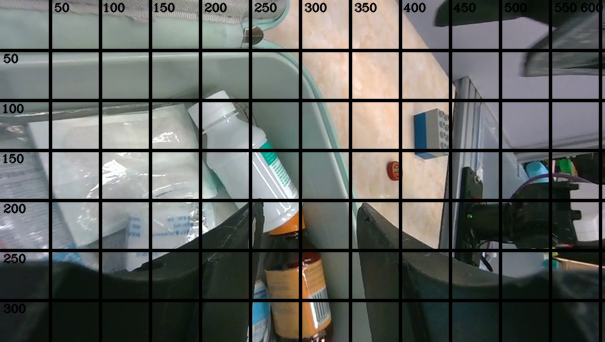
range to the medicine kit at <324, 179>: 224mm.
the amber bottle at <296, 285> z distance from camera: 218mm.
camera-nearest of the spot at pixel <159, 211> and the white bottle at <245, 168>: The spot at pixel <159, 211>.
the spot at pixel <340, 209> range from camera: 222mm.
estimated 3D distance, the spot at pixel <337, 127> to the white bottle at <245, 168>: 168mm.
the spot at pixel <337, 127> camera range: 350mm.
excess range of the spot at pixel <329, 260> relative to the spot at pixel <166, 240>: 87mm.
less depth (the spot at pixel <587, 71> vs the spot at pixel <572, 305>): The spot at pixel <572, 305>.
